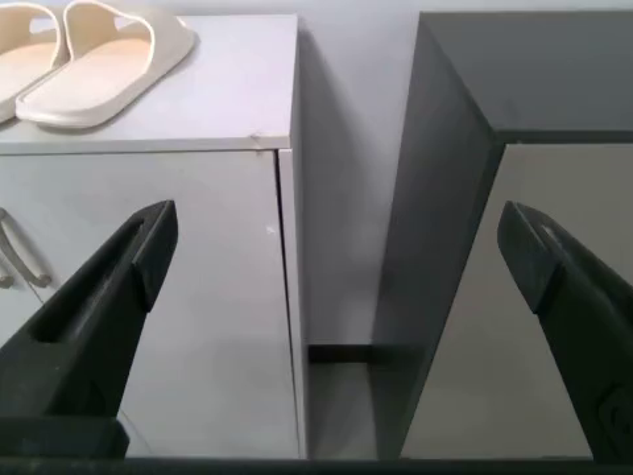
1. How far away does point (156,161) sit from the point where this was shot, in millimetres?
about 366 mm
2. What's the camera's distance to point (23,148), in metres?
about 0.351 m
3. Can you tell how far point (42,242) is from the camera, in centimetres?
about 44.2 cm
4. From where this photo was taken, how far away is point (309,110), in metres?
about 0.689 m
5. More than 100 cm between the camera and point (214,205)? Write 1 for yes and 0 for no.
0
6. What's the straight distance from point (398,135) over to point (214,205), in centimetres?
about 42.0 cm
